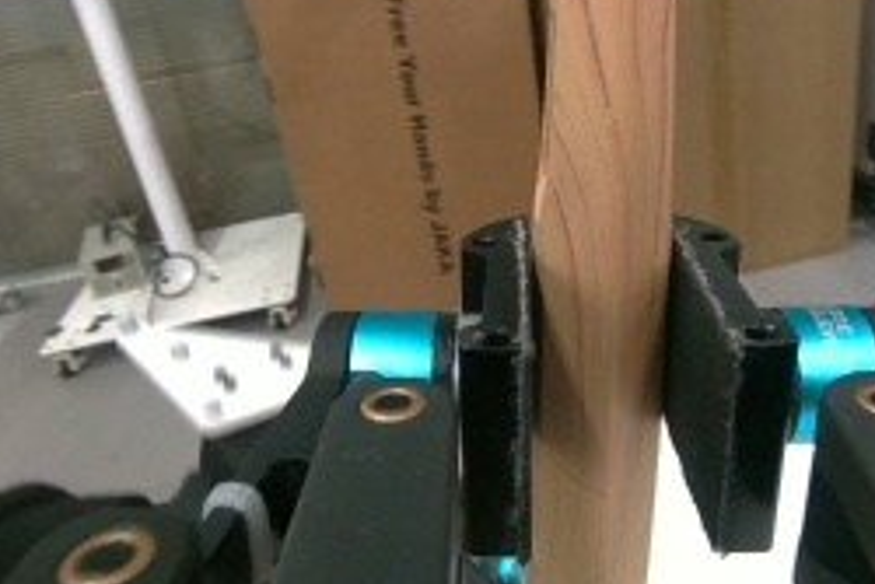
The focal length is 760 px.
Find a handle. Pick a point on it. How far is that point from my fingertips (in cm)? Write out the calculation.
Where the fingertips would meet: pixel (574, 298), depth ≈ 11.2 cm
Handle: pixel (607, 99), depth ≈ 9.0 cm
Forward = object depth - fingertip depth = 9.0 - 11.2 = -2.2 cm
Right of the fingertips ≈ 0.2 cm
Down from the fingertips ≈ -2.5 cm
Straight-line distance = sqrt(forward^2 + right^2 + down^2) = sqrt((-2.2)^2 + 0.2^2 + (-2.5)^2) = 3.3 cm
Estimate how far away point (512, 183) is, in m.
1.919
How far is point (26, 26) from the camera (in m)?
2.208
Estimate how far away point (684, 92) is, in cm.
181.4
